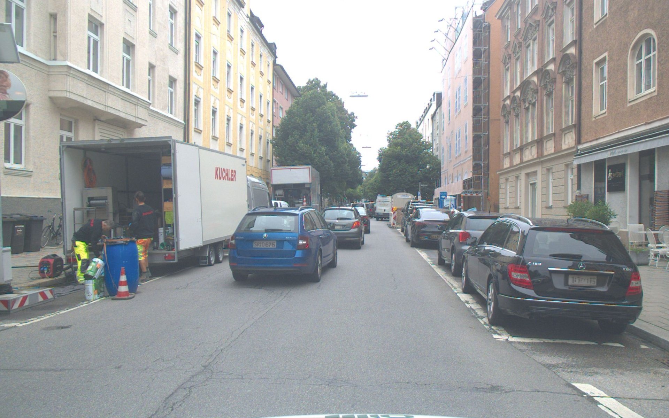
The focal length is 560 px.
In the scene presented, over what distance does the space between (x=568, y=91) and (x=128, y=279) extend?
21.8 m

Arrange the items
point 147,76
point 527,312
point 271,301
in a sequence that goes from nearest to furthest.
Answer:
point 527,312
point 271,301
point 147,76

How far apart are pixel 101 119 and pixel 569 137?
64.5ft

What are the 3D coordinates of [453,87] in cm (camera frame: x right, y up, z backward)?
(1039, 1024, -5137)

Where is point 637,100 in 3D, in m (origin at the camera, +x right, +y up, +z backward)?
(9.67, 3.25, -18.30)

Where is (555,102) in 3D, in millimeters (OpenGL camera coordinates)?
(10191, 4648, -26642)

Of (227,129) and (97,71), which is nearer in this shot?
(97,71)

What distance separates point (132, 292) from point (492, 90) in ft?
120

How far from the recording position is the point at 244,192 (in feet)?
57.0

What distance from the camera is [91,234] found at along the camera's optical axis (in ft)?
37.4

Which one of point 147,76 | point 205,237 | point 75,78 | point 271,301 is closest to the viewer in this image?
point 271,301

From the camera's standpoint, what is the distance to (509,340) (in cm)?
672

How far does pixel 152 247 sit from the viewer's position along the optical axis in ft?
39.2

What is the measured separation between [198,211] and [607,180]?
1516 cm

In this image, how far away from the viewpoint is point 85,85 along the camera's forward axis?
19954 millimetres

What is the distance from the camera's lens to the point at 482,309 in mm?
8808

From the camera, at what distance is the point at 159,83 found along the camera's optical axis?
2819 centimetres

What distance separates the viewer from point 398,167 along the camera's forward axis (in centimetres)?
6672

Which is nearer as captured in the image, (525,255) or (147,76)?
(525,255)

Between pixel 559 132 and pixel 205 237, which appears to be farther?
pixel 559 132

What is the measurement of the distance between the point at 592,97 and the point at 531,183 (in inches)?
389

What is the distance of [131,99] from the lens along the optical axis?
2356cm

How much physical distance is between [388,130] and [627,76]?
52.5 metres
